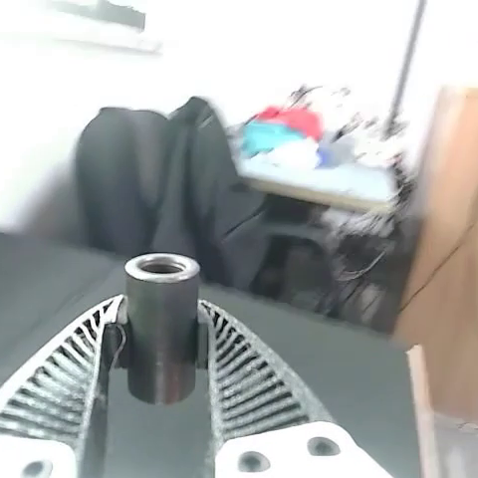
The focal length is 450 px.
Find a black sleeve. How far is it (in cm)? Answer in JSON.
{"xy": [160, 340], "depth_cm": 11.9}
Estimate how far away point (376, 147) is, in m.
1.033
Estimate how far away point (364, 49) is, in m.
1.362
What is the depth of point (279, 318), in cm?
40.2
